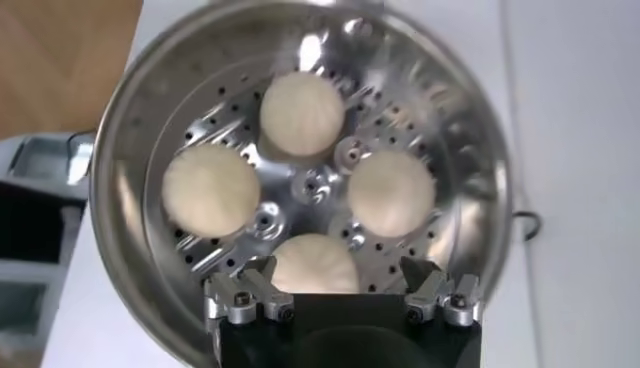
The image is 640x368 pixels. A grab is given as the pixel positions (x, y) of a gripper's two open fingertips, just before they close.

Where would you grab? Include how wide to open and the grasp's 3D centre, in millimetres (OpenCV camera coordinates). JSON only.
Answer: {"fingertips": [[357, 151], [419, 236]], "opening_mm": 90, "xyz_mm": [55, 7, 284]}

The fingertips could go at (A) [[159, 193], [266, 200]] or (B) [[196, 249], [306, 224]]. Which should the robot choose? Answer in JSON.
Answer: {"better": "A", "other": "slips"}

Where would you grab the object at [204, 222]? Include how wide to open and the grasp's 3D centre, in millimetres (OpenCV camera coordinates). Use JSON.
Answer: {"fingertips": [[160, 189], [267, 192]], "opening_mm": 85, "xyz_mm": [-88, 4, 264]}

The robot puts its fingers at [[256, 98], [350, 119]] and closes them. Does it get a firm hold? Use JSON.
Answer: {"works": true}

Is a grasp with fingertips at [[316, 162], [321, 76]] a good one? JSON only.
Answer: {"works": true}

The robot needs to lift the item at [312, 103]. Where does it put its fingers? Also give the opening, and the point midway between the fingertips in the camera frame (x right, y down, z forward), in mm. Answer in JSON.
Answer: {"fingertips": [[252, 111], [350, 125]], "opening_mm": 90, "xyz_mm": [-20, -61, 299]}

